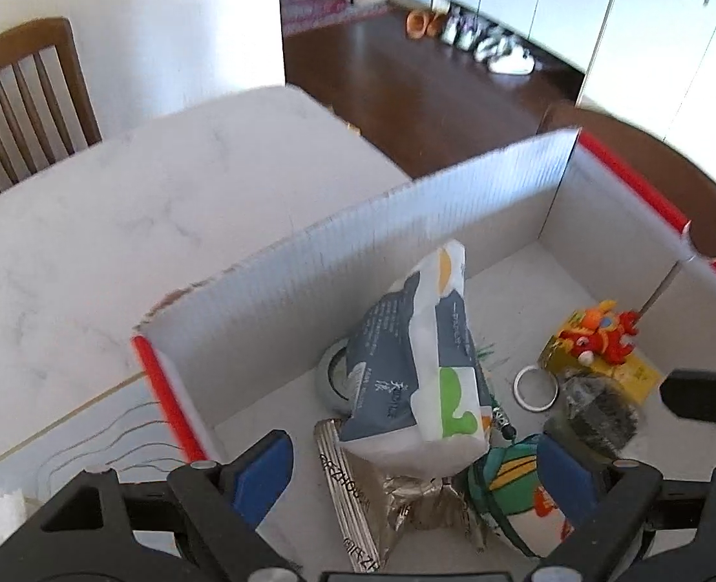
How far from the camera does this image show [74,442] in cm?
26.5

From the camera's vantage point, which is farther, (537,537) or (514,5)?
(514,5)

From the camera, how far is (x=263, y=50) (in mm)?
1174

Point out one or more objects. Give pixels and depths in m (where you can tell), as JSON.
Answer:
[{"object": "pale counter", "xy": [65, 253], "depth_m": 0.358}, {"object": "metal ring", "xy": [534, 396]}, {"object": "patterned pouch", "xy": [414, 370], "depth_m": 0.204}, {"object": "white cardboard box", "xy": [421, 227], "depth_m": 0.259}, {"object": "tape roll", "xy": [335, 373], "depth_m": 0.279}]

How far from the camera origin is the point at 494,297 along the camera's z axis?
32.5cm

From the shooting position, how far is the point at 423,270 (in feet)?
0.793

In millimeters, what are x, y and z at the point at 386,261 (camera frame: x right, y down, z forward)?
(15, -16, 263)

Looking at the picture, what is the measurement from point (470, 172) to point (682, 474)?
23.1 cm

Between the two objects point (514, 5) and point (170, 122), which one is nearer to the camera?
point (170, 122)

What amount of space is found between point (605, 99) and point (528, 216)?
5.733ft

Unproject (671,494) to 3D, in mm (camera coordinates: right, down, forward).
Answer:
(61, 40, 75)

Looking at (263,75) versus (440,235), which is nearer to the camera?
(440,235)

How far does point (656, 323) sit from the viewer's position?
0.276 m

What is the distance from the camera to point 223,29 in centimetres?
106.0

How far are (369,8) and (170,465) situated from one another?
8.873 feet

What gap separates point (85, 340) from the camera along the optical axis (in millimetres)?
310

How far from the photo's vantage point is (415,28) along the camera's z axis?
2.187m

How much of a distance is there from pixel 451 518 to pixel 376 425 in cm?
7.4
